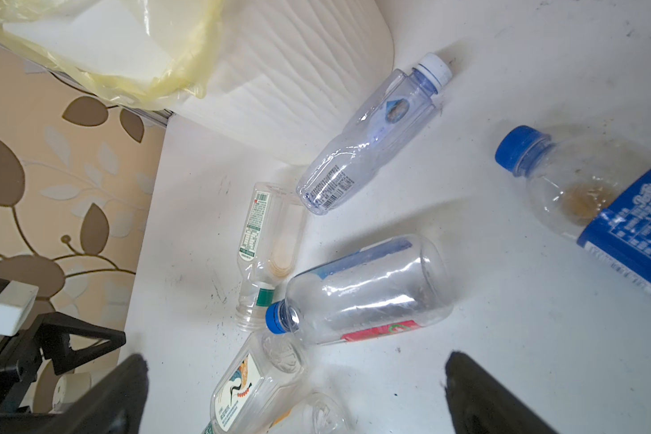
Q: The white bottle at (276, 217) stays put; if you carried the blue-labelled bottle at (401, 108) there, would you move it right or left across the image?
(A) right
(B) left
A: B
Q: Is a 9 cm forward movement of the gripper going to undershoot the blue-labelled bottle at (401, 108) with the fingertips?
(A) No
(B) Yes
A: B
Q: Direction in the image for moving the white bottle at (276, 217) to the blue-labelled bottle at (401, 108)? Choose up or down.
(A) down
(B) up
A: B
